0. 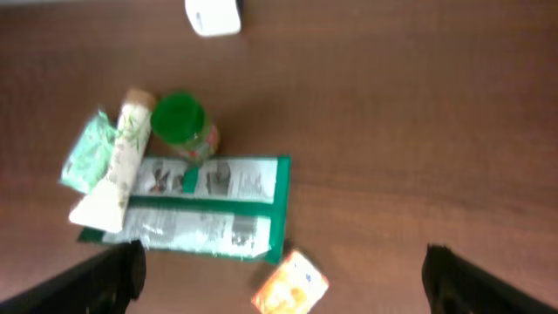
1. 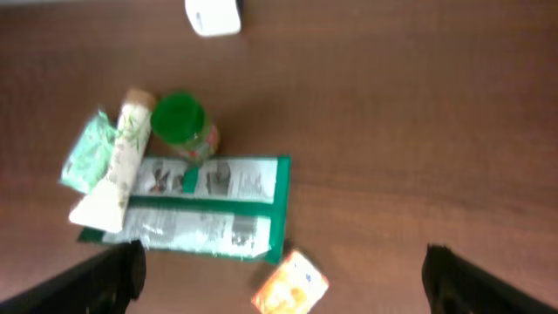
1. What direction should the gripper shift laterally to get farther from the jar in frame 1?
right
